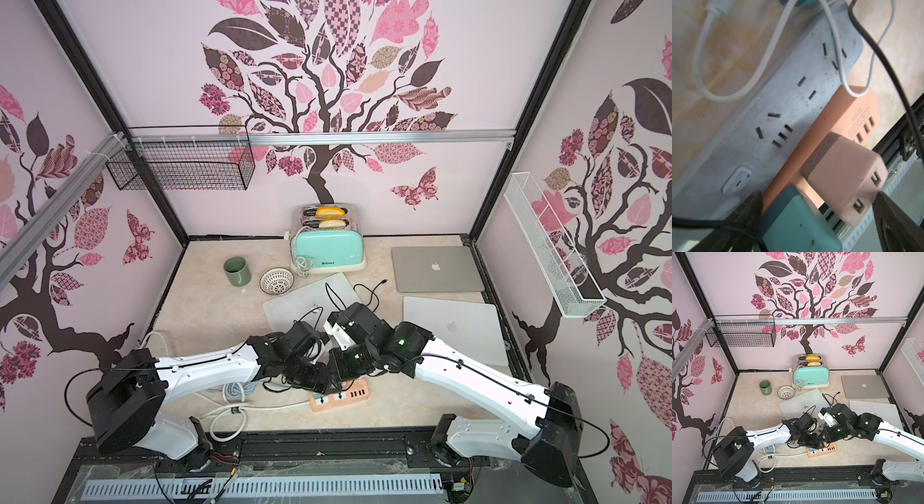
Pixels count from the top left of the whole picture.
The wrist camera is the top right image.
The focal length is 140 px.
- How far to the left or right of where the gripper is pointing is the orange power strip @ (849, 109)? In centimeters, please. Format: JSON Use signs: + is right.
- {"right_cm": 3.1}
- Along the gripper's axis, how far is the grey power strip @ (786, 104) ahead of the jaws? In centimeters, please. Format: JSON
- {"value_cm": 2.5}
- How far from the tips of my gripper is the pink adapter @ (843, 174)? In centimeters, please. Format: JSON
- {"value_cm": 2.7}
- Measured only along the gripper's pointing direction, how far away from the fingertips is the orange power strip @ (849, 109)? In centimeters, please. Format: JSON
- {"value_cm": 5.2}
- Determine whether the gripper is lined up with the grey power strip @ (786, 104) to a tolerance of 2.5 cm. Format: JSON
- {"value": false}
